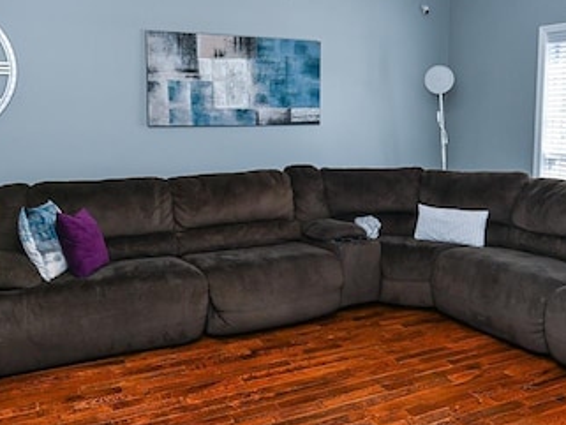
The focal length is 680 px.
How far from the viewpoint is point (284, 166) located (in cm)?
577

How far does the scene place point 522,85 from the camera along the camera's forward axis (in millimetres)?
5399

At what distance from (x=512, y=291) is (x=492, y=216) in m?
1.10

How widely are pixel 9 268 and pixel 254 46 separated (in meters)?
2.63

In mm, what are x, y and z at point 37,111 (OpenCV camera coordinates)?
(-1646, -679, 4986)

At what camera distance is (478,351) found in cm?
383

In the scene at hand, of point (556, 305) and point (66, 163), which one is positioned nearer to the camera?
point (556, 305)

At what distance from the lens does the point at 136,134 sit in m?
5.27

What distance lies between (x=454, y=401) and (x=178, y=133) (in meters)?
3.11

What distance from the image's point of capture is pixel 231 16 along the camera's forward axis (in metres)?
5.43

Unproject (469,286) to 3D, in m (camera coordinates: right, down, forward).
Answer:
(1.17, 0.46, 4.15)

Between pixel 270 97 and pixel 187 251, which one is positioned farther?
pixel 270 97

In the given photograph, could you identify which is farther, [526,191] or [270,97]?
[270,97]

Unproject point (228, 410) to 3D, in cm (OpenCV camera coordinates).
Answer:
(-25, 93, 323)

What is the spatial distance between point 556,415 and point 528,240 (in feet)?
5.74

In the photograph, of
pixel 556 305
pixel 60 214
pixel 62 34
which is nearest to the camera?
pixel 556 305

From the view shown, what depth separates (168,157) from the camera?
5.39m

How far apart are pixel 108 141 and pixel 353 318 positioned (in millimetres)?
2199

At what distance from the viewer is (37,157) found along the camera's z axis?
5026 mm

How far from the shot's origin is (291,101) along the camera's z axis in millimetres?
5704

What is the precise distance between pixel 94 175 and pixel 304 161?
1.68 metres

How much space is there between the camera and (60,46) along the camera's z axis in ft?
16.4

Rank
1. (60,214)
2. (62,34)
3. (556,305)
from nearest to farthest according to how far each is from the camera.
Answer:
(556,305) → (60,214) → (62,34)
